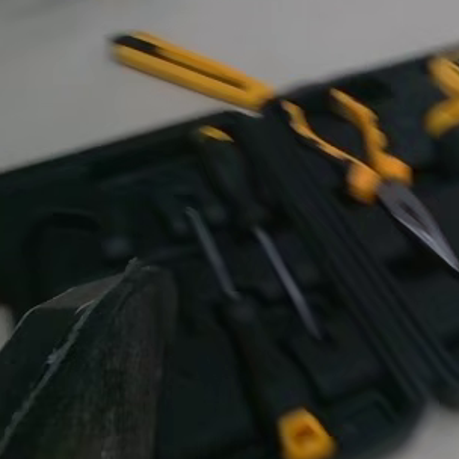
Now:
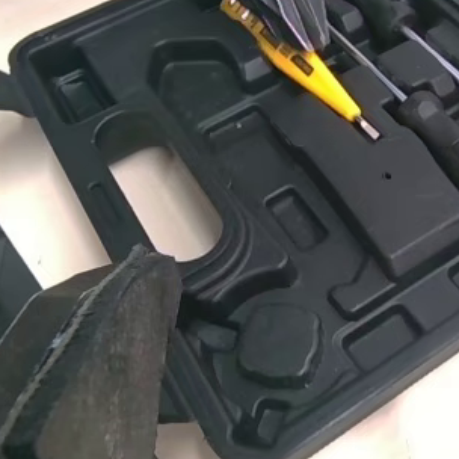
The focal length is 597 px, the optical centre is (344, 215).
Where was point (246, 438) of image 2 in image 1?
out of view
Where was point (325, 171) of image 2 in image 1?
hidden
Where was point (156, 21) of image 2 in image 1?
[51, 190]
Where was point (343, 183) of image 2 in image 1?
hidden
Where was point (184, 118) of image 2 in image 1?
[45, 284]
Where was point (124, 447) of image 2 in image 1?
on the gripper
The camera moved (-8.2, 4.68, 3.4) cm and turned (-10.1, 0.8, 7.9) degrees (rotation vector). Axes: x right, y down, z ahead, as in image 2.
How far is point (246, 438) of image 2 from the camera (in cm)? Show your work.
Same point in image 1: out of view, so can't triangulate
Depth by eye: about 18.3 cm
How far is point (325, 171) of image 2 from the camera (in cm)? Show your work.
Same point in image 1: hidden, so can't triangulate
Depth by eye: about 23.6 cm
